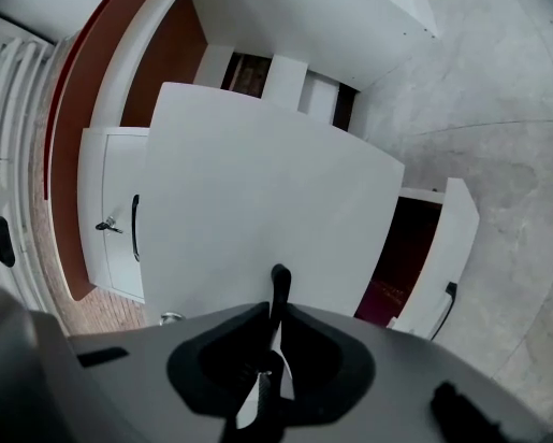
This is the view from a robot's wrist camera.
The point at [280, 96] — depth?
A: 549 millimetres B: 262 millimetres
-> A: 549 millimetres
How far is the point at [133, 245] from where the picture was taken?
A: 950 millimetres B: 445 millimetres C: 98 millimetres D: 209 millimetres
-> D: 209 millimetres
distance from camera to the point at [294, 89]?
A: 339 millimetres B: 547 millimetres C: 1420 millimetres D: 881 millimetres
-> B: 547 millimetres
Would you say the point at [158, 354] or the point at [367, 117] is farther from the camera?
A: the point at [367, 117] B: the point at [158, 354]
-> A: the point at [367, 117]
Can you tell how far the point at [140, 158] is from the camera?
A: 102 millimetres B: 195 millimetres
-> B: 195 millimetres
For this image, determine the depth of the point at [132, 210].
A: 197 millimetres B: 93 millimetres
-> A: 197 millimetres
what's the real distance the point at [140, 158] to the point at [294, 89]
A: 624 millimetres B: 379 millimetres C: 140 millimetres D: 230 millimetres
-> A: 624 millimetres
